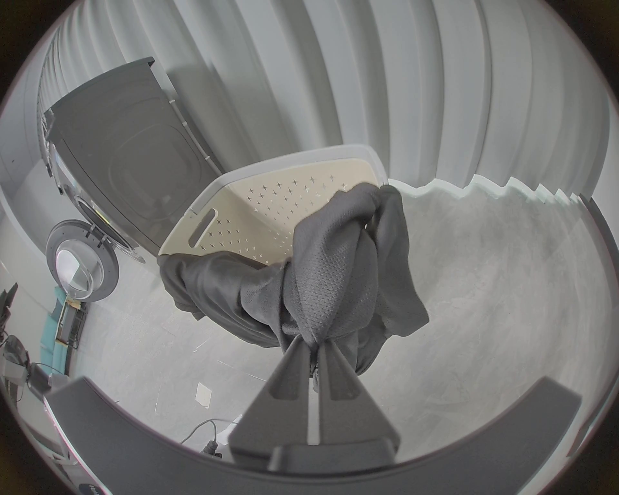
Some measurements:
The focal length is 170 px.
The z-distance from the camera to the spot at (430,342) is 332 millimeters.
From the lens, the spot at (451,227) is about 506 millimeters away.
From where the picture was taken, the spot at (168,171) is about 409 millimeters away.
